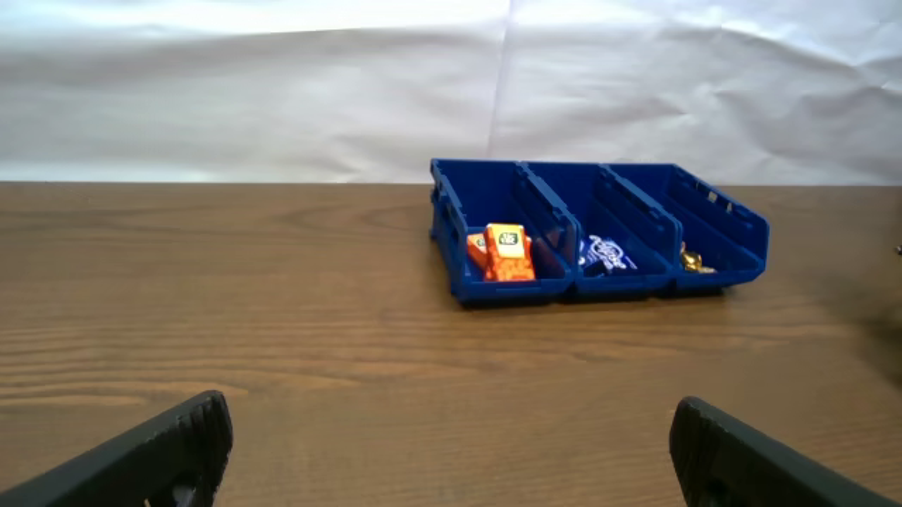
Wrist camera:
For alignment with the orange box at column 509, row 244, the direction of travel is right.
Looking down the gripper's axis, the fingertips are behind the orange box at column 509, row 244 by 306mm.
